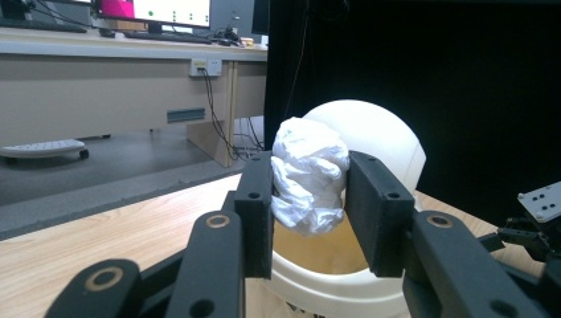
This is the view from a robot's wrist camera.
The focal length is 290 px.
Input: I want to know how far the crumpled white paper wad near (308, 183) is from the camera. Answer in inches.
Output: 3.8 in, roughly.
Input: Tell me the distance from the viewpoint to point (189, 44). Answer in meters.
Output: I'd say 1.439 m.
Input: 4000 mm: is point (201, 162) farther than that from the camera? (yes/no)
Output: no
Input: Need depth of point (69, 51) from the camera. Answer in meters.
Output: That's 1.108 m.
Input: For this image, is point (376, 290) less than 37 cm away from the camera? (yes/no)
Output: yes
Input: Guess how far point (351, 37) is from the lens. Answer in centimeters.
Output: 117.5 cm, roughly.
